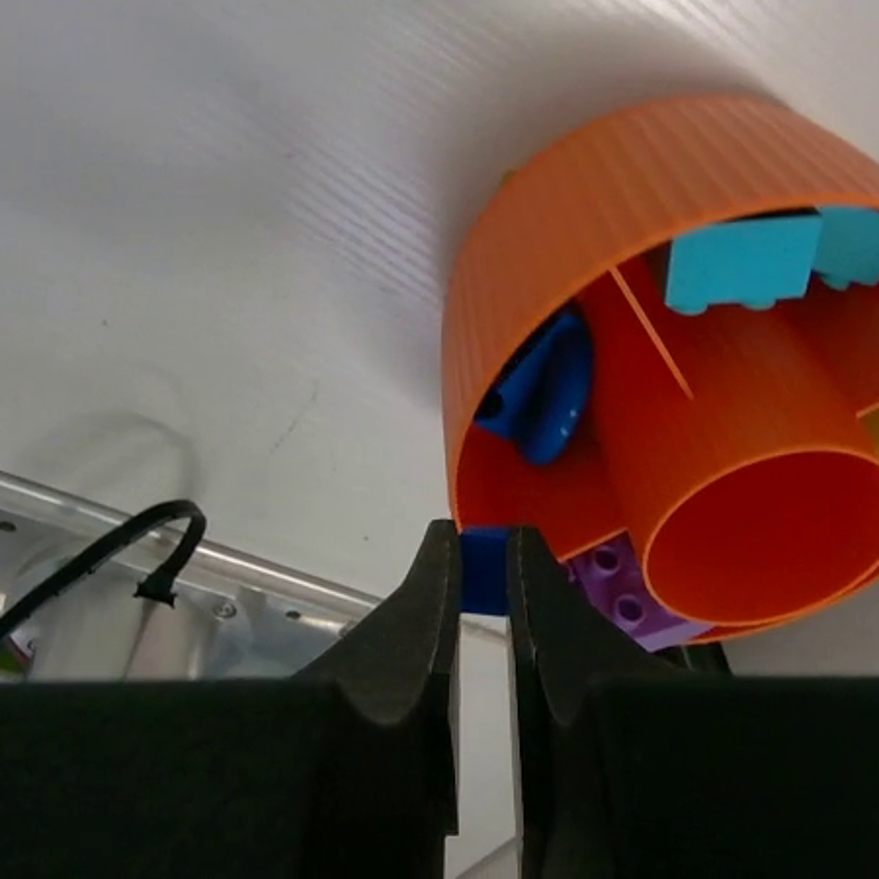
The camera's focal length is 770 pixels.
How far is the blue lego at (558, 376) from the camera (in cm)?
24.0
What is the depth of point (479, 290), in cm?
19.6
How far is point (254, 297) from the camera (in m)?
0.255
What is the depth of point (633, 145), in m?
0.191
